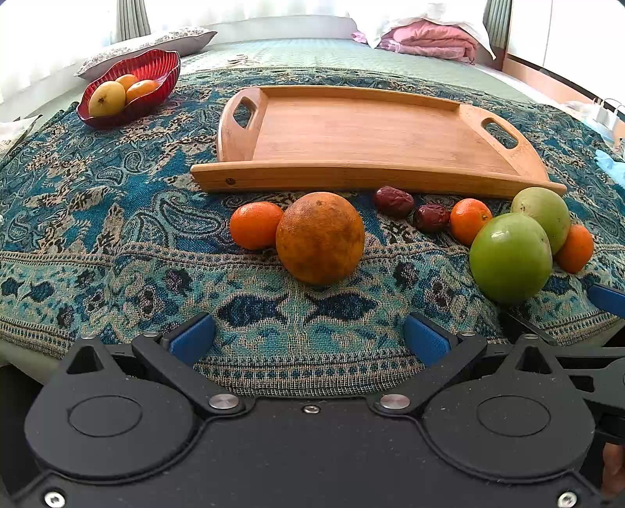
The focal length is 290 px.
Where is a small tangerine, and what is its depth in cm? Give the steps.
Pixel: (255, 225)
Edge pixels: (248, 249), (260, 201)
Size in pixels = sqrt((260 - 248)^2 + (249 - 201)^2) = 49 px
Physical size ≈ 3.0 cm
Depth = focal length * physical size / size in pixels = 290 * 3.0 / 49 = 17.8 cm
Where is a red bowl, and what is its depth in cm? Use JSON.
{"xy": [156, 70], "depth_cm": 46.5}
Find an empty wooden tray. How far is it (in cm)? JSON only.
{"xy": [363, 133], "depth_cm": 30.5}
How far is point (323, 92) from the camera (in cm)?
39.3
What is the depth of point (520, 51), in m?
1.032
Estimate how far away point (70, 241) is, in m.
0.187
